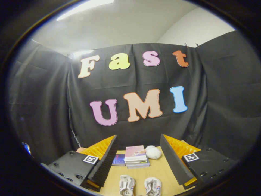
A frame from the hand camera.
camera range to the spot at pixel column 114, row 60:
97 centimeters
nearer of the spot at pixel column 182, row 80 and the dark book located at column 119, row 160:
the dark book located at column 119, row 160
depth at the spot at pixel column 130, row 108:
90 centimeters
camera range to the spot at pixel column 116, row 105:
92 centimeters
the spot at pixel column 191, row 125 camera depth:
82 centimeters
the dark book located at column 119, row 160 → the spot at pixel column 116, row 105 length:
61 centimeters
